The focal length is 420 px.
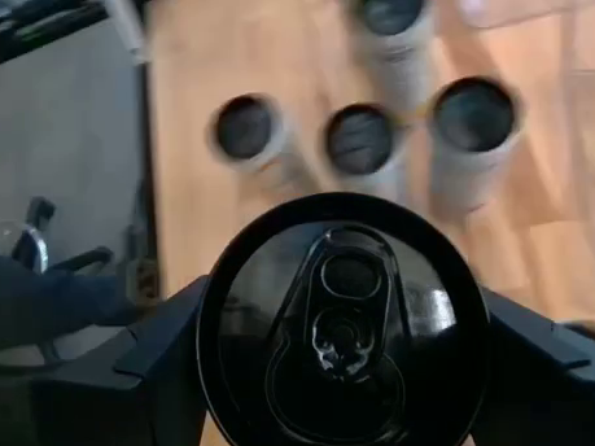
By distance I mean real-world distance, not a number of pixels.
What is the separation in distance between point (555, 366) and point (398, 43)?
0.292m

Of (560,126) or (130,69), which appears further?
(130,69)

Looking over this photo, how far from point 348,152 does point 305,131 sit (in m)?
0.201

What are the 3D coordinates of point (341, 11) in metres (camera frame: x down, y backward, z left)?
(-0.260, -0.512, -0.054)

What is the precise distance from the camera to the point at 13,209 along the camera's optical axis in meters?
1.646

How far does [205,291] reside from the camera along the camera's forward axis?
0.269ft

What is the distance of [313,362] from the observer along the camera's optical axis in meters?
0.077

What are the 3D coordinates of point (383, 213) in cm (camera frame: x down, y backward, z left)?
(-0.2, -8.3, -1.7)

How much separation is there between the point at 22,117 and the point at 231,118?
1.888 meters

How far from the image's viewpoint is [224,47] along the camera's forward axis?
1.804 feet

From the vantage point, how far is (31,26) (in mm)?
648

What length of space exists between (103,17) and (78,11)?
0.059 metres

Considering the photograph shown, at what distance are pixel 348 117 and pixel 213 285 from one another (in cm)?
23.3

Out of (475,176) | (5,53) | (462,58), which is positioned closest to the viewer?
(475,176)

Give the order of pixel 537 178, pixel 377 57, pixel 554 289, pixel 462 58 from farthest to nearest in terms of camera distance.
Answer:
pixel 462 58
pixel 537 178
pixel 554 289
pixel 377 57

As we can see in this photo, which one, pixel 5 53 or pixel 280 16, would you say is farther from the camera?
pixel 5 53

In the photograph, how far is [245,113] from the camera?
31.8 centimetres

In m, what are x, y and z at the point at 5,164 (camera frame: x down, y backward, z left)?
(-0.249, -1.731, 1.233)

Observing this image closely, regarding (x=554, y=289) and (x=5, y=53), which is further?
(x=5, y=53)

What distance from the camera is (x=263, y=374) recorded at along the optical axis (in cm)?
7.8

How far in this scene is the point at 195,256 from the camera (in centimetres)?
47.3

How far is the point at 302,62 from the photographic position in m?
0.507

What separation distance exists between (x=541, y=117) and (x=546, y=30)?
10.0 centimetres
